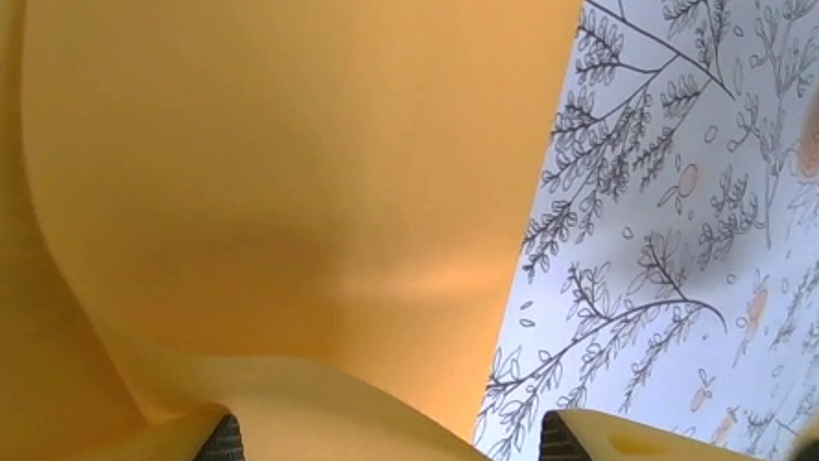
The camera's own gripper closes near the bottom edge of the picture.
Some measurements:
Current distance from fingertips to the flower-printed table cover at x=746, y=211? Answer in a sentence.
The flower-printed table cover at x=746, y=211 sits 6.5 inches from the gripper's fingertips.
